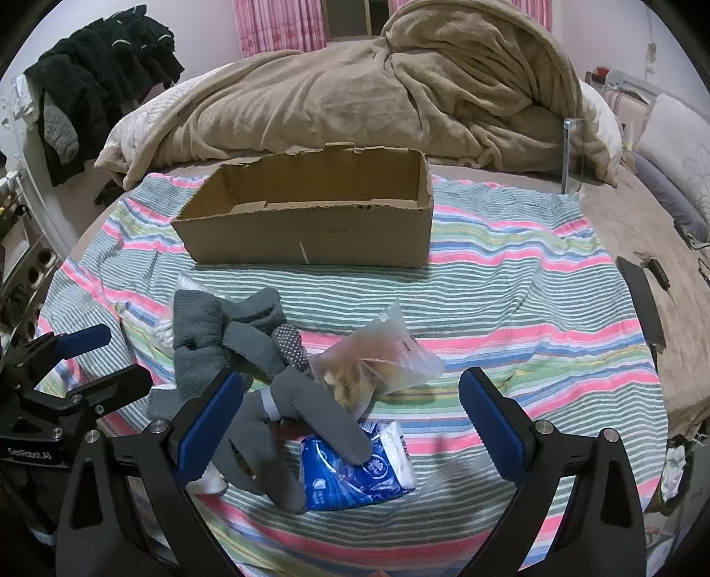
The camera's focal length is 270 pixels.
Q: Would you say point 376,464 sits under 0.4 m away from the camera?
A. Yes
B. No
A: A
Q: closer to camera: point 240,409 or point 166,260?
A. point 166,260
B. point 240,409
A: B
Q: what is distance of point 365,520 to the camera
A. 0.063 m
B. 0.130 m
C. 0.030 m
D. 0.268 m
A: B
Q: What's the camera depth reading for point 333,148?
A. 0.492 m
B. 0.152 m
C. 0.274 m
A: C
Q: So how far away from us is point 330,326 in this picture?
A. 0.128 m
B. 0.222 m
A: B
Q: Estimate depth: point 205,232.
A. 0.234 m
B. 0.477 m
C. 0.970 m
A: A
